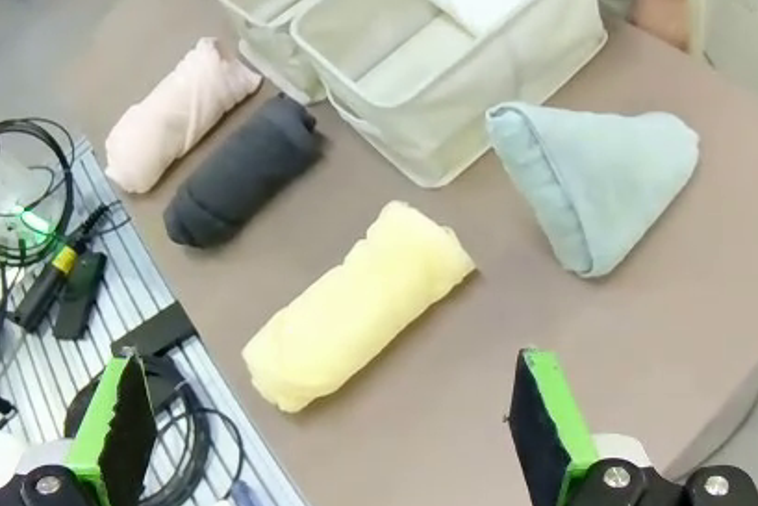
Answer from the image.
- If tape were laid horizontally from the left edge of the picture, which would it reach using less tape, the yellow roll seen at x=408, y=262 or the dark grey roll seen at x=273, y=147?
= the dark grey roll
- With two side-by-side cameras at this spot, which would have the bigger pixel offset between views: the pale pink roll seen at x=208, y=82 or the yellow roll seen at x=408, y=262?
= the yellow roll
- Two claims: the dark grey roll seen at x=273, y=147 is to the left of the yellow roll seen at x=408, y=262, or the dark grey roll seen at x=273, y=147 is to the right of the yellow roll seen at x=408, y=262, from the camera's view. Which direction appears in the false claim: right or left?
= right
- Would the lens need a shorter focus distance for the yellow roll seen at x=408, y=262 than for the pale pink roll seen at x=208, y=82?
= yes
